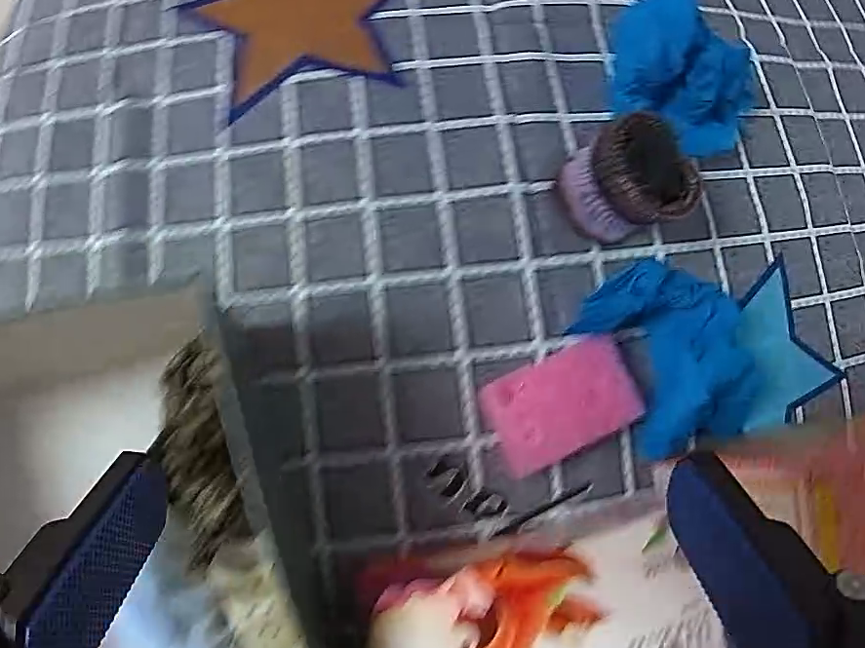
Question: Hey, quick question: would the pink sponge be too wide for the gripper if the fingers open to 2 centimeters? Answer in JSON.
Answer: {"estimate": true}

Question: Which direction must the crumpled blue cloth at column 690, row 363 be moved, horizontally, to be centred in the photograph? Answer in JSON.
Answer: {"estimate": "left"}

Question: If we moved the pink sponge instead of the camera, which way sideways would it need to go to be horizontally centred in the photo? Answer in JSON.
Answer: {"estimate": "left"}

